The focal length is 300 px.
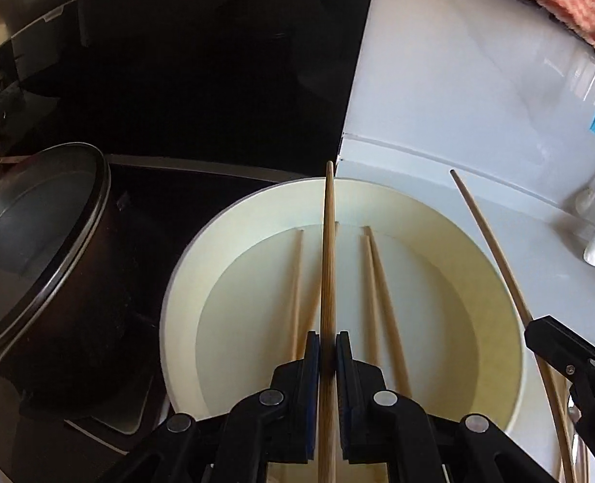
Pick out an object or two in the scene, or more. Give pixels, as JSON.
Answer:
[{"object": "pink cloth", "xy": [579, 20]}, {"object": "bowl", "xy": [497, 281]}]

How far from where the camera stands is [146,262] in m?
0.250

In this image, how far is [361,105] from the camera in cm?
38.4

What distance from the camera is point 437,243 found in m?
0.284

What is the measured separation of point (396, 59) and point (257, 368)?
389mm

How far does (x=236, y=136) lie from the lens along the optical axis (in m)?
0.368

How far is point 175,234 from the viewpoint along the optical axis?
339mm

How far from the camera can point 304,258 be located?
29.1 centimetres

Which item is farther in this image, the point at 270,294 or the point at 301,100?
the point at 301,100

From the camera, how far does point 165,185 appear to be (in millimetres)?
389

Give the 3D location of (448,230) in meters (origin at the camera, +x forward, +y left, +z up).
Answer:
(0.269, -0.150, 0.013)

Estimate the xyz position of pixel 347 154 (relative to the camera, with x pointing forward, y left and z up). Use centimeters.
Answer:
(44.0, -7.5, 13.5)

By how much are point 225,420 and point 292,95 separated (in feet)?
1.073

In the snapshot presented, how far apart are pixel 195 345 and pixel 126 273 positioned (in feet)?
0.274

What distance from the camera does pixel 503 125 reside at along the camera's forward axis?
0.339 m

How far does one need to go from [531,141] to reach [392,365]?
406 mm

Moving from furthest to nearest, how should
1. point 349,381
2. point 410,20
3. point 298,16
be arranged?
point 410,20
point 298,16
point 349,381

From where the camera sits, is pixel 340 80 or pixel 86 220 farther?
pixel 340 80
